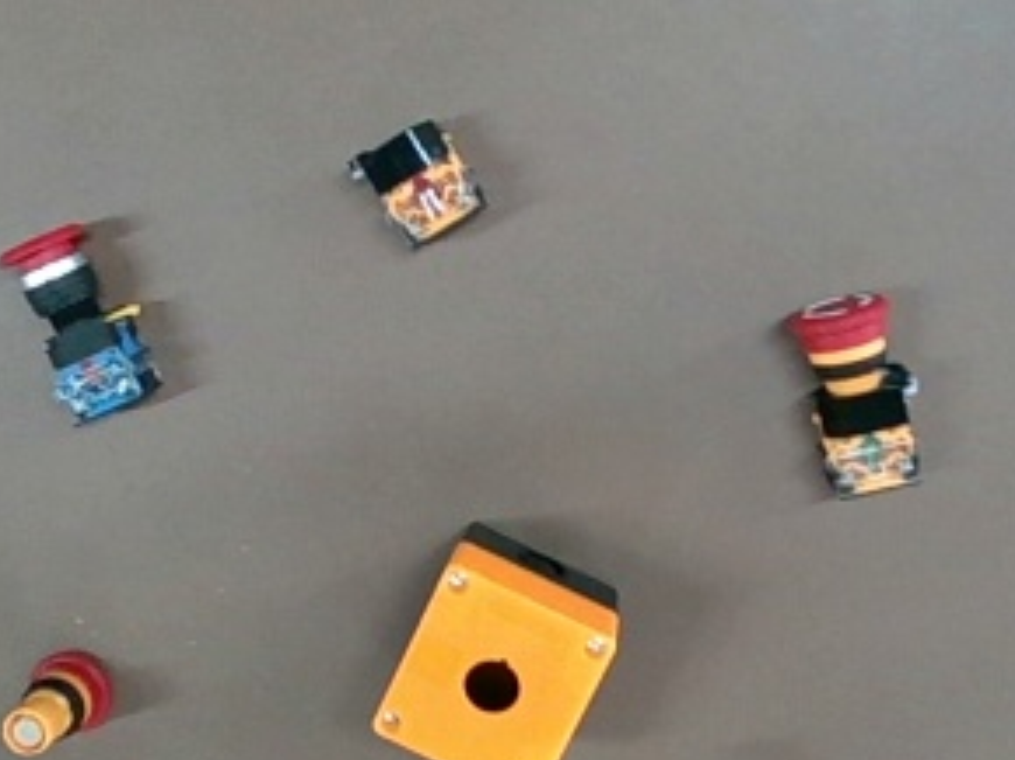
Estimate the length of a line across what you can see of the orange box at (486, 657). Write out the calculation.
Actual size ≈ 7.1 cm
Endpoints: (417, 624), (584, 704)
Size in pixels = √((584 - 417)² + (704 - 624)²) = 185 px
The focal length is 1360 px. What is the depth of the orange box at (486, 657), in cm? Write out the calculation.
Distance from the camera = focal length × actual size / size in pixels = 1360 × 7.1 / 185 = 52.2 cm
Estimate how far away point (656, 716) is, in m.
0.584
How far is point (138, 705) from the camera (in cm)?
61.3
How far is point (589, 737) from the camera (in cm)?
58.9
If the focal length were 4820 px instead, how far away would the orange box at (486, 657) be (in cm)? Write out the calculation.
Distance from the camera = focal length × actual size / size in pixels = 4820 × 7.1 / 185 = 185.0 cm
